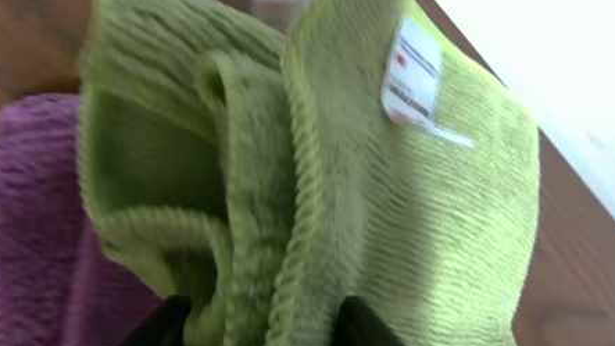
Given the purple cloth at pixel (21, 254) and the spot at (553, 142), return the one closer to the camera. the purple cloth at pixel (21, 254)
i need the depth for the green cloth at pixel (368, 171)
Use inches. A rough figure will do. The depth is 4 inches.
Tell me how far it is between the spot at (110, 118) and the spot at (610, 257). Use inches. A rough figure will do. Close to 15 inches.
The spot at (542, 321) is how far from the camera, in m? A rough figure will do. Close to 0.30 meters.
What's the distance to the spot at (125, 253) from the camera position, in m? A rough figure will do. Its depth is about 0.10 meters.
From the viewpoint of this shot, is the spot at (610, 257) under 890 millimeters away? yes
